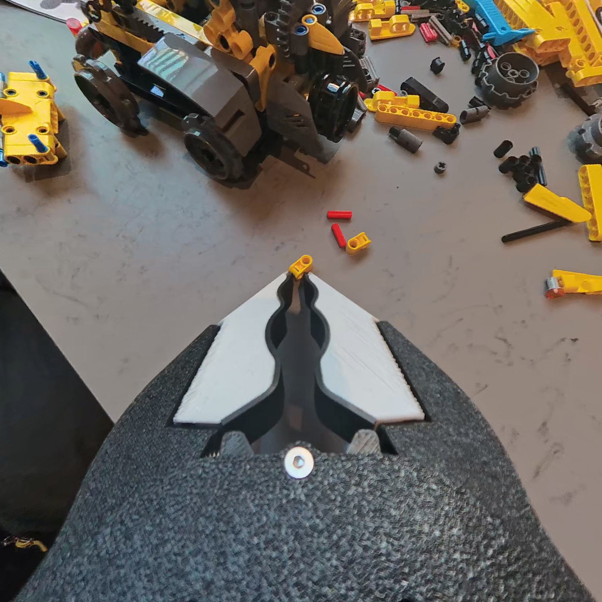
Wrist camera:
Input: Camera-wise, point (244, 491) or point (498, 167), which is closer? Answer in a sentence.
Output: Between point (244, 491) and point (498, 167), the one closer to the camera is point (244, 491).
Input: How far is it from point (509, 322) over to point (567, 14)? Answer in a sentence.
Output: A string stretched from point (509, 322) to point (567, 14) would measure 9.7 in.
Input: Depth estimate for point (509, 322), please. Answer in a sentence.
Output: The camera sees point (509, 322) at a depth of 6.0 in.
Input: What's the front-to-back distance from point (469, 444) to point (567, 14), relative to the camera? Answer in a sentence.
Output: Along the depth axis, point (567, 14) lies beyond point (469, 444) by 5.3 in.
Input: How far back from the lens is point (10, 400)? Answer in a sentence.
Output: The depth of point (10, 400) is 8.5 in.
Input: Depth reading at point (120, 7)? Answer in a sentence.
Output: The camera is separated from point (120, 7) by 5.0 in.
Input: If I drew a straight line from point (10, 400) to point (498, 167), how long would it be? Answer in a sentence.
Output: A string stretched from point (10, 400) to point (498, 167) would measure 16.9 in.
